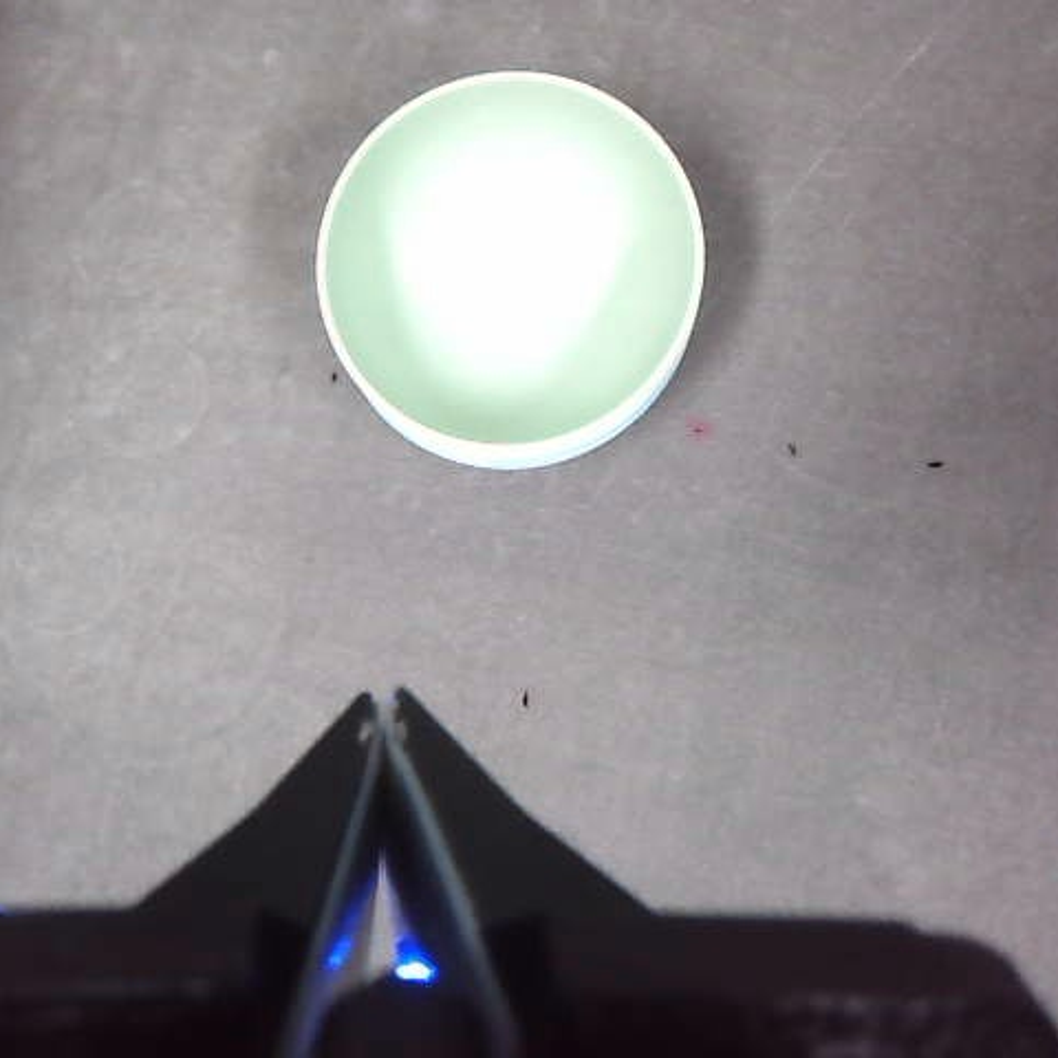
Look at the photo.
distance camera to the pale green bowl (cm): 43
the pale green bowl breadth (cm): 14
